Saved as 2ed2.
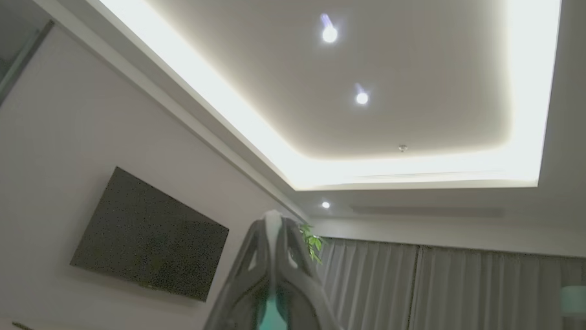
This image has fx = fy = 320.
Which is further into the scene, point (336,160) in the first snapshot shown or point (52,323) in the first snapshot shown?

Point (336,160) in the first snapshot shown

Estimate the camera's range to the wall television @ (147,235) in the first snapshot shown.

2.23 m

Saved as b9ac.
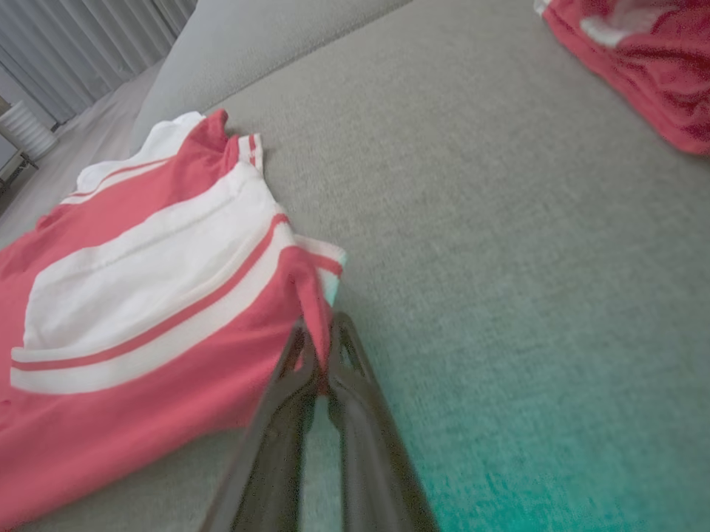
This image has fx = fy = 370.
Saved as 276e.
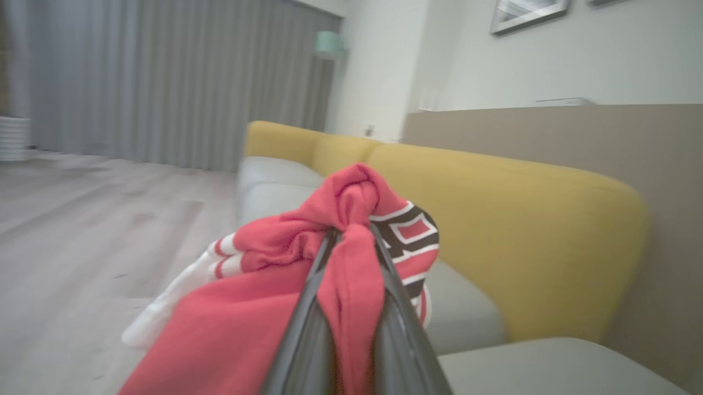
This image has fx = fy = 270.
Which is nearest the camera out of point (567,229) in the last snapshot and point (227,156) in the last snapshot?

Point (567,229) in the last snapshot

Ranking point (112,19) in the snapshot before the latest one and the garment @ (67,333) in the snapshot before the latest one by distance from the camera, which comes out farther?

Point (112,19) in the snapshot before the latest one

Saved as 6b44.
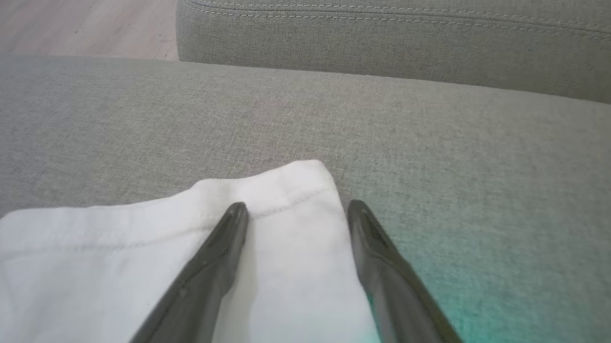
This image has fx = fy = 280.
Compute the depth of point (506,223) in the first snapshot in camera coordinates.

3.18 m

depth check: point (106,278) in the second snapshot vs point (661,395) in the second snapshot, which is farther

Point (106,278) in the second snapshot

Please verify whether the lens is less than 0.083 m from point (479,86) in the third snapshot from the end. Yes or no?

No

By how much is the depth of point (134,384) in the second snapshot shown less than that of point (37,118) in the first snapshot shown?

1.71 m

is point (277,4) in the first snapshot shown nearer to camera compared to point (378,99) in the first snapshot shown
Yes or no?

Yes

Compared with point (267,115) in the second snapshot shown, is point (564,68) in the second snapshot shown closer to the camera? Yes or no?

Yes

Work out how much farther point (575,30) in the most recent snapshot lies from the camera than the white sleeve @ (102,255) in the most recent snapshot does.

0.12 m

